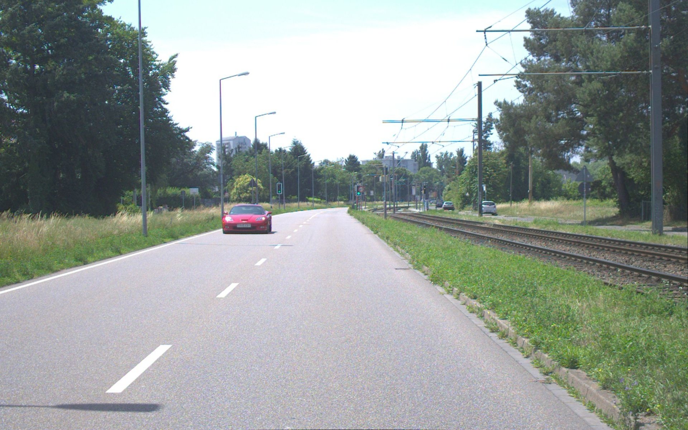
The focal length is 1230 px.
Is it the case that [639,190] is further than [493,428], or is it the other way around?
[639,190]

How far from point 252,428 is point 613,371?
3.04 m

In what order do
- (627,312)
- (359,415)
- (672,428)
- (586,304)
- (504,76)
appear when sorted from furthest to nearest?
1. (504,76)
2. (586,304)
3. (627,312)
4. (359,415)
5. (672,428)

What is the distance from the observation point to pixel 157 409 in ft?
28.7

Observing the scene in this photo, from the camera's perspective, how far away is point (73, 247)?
32.4 meters

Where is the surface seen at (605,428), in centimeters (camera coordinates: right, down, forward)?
(177, 145, 823)

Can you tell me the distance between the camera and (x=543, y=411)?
8830mm

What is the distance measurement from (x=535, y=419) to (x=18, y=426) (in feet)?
11.6

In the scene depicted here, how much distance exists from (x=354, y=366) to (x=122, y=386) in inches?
90.5

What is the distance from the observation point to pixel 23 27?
79721 mm

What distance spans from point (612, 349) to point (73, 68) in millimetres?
71953

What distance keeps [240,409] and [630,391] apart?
9.04 feet

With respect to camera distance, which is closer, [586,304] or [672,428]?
[672,428]

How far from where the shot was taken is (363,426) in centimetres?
829

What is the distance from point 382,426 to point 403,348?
4.21 metres

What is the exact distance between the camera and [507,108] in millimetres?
79558

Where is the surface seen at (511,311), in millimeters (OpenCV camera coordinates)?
(1980, 1166, 14309)

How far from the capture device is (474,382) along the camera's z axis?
10.2 metres

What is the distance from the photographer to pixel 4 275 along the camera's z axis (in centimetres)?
2155

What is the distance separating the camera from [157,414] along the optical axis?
874 cm

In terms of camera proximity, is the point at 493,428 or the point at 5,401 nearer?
the point at 493,428

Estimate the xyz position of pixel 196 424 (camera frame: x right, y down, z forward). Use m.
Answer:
(-0.97, 1.41, 8.17)

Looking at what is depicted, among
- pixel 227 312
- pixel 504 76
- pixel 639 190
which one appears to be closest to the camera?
pixel 227 312
